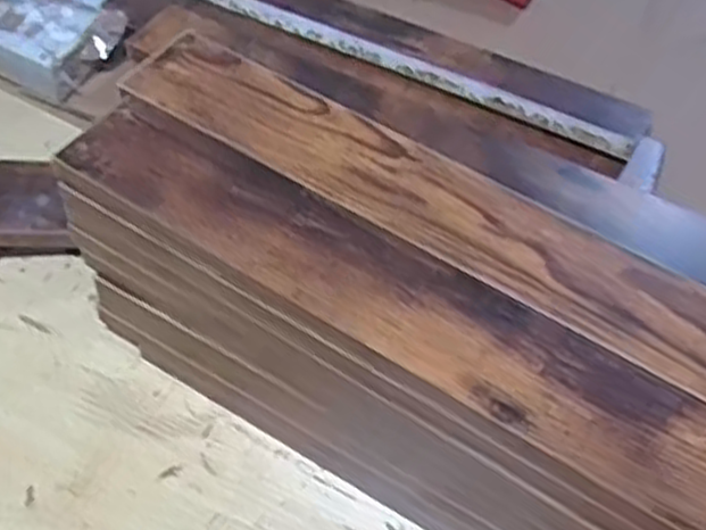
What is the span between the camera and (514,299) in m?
0.410

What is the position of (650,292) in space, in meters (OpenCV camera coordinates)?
(0.139, 0.013, 0.418)

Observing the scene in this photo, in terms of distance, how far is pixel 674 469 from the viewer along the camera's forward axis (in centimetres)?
36.4

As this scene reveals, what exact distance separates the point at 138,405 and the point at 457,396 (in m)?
0.227

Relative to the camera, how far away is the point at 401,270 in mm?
417

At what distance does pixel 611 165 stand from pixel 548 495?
1.130 ft

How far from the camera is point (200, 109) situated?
0.474 metres

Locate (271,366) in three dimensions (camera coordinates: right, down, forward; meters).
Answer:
(-0.042, 0.052, 0.451)

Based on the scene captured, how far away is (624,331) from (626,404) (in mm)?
38

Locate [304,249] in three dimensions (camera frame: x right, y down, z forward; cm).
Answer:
(-2.3, -0.7, 42.1)

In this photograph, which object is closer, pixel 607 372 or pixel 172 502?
pixel 607 372

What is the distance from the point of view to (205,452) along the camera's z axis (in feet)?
1.657

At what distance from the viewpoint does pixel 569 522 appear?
39.2cm

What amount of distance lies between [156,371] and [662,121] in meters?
0.728

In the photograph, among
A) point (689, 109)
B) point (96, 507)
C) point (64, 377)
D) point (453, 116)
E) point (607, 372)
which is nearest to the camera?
point (607, 372)

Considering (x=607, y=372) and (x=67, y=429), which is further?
(x=67, y=429)

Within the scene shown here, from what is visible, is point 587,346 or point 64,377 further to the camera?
point 64,377

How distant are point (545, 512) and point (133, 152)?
0.265 meters

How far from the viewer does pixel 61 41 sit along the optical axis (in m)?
0.676

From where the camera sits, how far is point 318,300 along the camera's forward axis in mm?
401

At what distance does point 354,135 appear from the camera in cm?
47.1

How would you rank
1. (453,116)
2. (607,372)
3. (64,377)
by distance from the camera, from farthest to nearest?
1. (453,116)
2. (64,377)
3. (607,372)

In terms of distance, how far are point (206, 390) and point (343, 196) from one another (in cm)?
15.9
